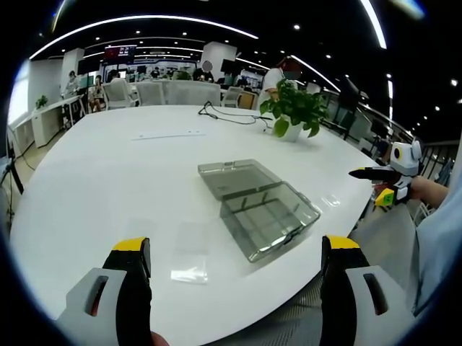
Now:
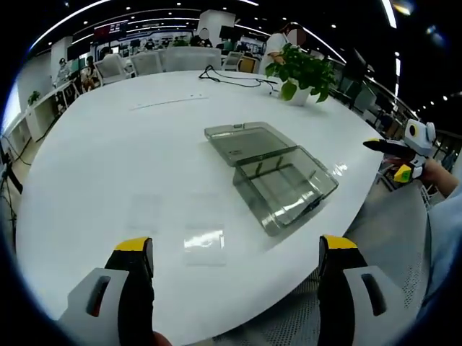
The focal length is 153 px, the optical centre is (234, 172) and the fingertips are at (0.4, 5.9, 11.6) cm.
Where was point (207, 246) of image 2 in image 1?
[192, 270]
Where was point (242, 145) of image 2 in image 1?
[230, 181]
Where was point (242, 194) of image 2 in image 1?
[228, 225]
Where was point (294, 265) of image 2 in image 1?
[275, 288]
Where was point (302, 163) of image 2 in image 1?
[287, 197]
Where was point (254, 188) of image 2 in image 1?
[237, 221]
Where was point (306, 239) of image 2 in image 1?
[287, 266]
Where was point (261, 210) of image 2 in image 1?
[243, 240]
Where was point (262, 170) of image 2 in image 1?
[248, 204]
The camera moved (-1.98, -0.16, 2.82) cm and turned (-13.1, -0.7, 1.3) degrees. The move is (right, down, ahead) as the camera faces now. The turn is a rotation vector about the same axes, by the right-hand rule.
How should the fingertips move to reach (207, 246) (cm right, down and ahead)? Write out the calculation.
In image 1: (192, 270)
Lens distortion: too large to triangulate
Depth ≈ 17.2 cm
Right of the camera ≈ -3.4 cm
Down from the camera ≈ 9.3 cm
Offset = (right, down, depth) − fingertips = (-3.4, 9.3, 17.2) − (0.4, 5.9, 11.6) = (-3.8, 3.4, 5.6) cm
Between the fingers? no
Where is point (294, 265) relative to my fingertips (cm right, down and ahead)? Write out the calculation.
In image 1: (275, 288)
Lens distortion: too large to triangulate
Depth ≈ 16.8 cm
Right of the camera ≈ 8.2 cm
Down from the camera ≈ 12.8 cm
Offset = (right, down, depth) − fingertips = (8.2, 12.8, 16.8) − (0.4, 5.9, 11.6) = (7.8, 6.9, 5.2) cm
Between the fingers? no
